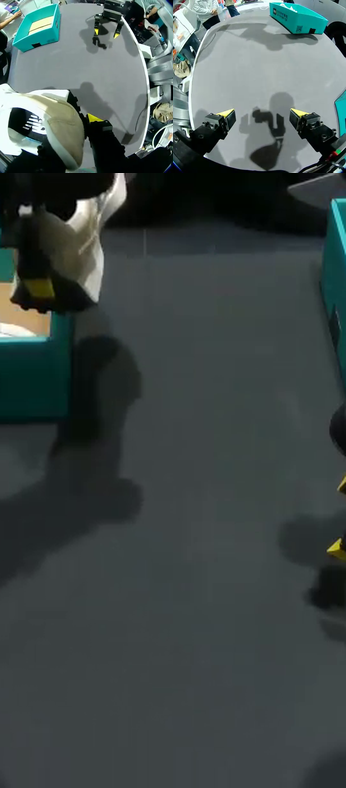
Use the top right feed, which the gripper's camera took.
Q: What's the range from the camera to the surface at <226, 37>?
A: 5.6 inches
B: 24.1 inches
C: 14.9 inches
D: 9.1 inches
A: C
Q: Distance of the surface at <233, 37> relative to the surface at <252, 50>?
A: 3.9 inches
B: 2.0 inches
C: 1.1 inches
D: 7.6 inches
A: D
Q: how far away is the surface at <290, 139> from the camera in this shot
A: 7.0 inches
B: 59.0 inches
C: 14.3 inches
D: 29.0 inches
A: A
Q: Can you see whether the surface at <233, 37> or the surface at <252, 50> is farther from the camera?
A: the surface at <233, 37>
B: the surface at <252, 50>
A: A
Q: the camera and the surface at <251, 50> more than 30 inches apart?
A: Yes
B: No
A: B
